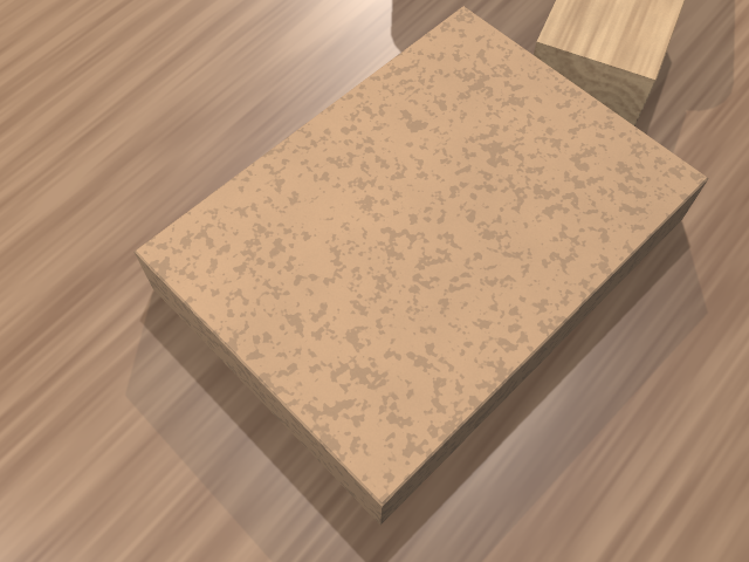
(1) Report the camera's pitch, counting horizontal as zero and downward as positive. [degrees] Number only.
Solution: 62
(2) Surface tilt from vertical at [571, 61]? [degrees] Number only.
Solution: 0
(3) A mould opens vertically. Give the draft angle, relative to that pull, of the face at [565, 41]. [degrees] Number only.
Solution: 90
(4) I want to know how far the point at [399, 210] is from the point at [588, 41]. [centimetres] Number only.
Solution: 12.8
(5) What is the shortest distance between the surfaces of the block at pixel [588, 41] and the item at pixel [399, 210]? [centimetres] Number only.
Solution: 0.6
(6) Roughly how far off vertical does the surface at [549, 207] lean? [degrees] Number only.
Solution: 90
